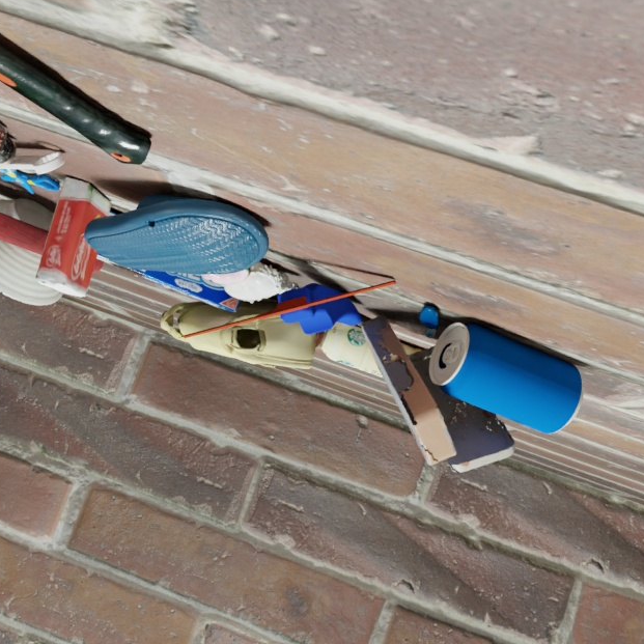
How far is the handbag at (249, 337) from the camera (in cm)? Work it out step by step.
Opposite edges: (160, 320), (317, 341)
True size ≈ 20.7 cm
Apparent size = sqrt((317 - 160)^2 + (341 - 320)^2) = 158 px
Focal length ≈ 950 px
Depth = focal length * true size / apparent size = 950 * 20.7 / 158 = 124.5 cm
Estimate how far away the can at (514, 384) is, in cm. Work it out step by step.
Opposite edges: (432, 347), (577, 408)
True size ≈ 16.5 cm
Apparent size = sqrt((577 - 432)^2 + (408 - 347)^2) = 157 px
Depth = focal length * true size / apparent size = 950 * 16.5 / 157 = 99.8 cm
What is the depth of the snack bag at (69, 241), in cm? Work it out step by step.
Opposite edges: (91, 183), (61, 293)
True size ≈ 12.1 cm
Apparent size = sqrt((91 - 61)^2 + (293 - 183)^2) = 114 px
Depth = focal length * true size / apparent size = 950 * 12.1 / 114 = 100.8 cm
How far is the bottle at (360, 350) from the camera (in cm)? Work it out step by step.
Opposite edges: (317, 347), (418, 351)
True size ≈ 13.9 cm
Apparent size = sqrt((418 - 317)^2 + (351 - 347)^2) = 101 px
Depth = focal length * true size / apparent size = 950 * 13.9 / 101 = 130.7 cm
